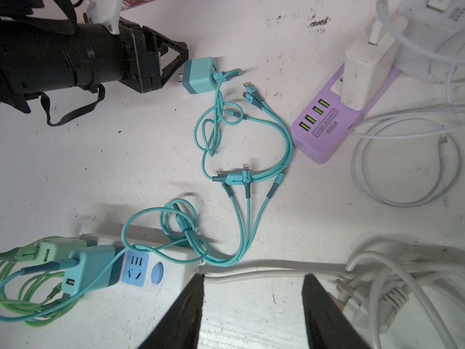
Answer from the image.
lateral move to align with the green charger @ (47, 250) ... left by 231 millimeters
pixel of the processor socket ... no processor socket visible
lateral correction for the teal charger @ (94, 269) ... left by 167 millimeters
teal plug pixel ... (200, 76)
